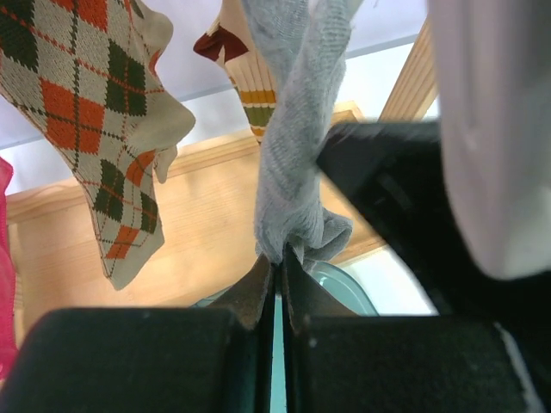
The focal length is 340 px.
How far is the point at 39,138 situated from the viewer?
54.6 centimetres

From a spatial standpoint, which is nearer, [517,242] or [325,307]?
[517,242]

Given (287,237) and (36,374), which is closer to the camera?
(36,374)

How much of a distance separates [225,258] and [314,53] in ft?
1.304

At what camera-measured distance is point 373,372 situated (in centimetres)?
3.1

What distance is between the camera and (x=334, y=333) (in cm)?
3.3

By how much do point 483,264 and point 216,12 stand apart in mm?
554

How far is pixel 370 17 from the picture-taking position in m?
0.634

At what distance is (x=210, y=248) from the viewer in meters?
0.476

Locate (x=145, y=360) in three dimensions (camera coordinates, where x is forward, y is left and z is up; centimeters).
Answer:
(3.1, 1.3, -1.4)

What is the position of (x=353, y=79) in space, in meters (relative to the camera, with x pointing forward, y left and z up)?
(0.641, -0.139, 0.244)

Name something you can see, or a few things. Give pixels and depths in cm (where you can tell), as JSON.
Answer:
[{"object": "argyle sock", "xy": [95, 113]}, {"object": "grey sock", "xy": [288, 155], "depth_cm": 11.0}]

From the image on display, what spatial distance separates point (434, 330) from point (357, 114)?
54.0 centimetres

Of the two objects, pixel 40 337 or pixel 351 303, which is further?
pixel 351 303

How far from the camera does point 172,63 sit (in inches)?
21.32

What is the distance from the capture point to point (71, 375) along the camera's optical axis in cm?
3.0

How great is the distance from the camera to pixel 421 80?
342 millimetres

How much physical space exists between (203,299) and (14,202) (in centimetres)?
29.5
